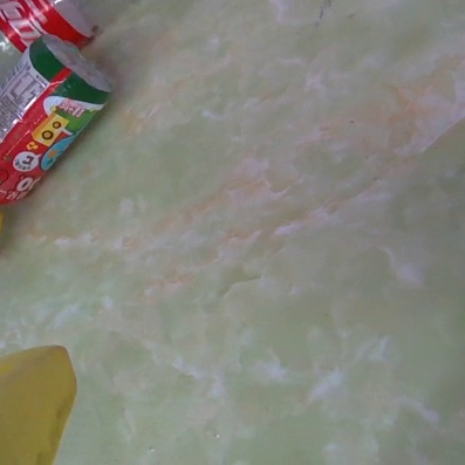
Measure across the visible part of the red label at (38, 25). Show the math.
Physical size ~ 4.4 cm
Endpoints: (17, 47), (56, 8)
Apparent size = sqrt((56 - 17)**2 + (47 - 8)**2) = 55 px
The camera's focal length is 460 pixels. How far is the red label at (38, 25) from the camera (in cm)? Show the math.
Distance = focal length * physical size / apparent size = 460 * 4.4 / 55 = 36.8 cm
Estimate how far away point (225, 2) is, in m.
0.359
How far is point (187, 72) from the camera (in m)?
0.348
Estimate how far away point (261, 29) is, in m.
0.336
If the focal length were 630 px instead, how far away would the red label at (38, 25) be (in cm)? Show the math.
Distance = focal length * physical size / apparent size = 630 * 4.4 / 55 = 50.4 cm
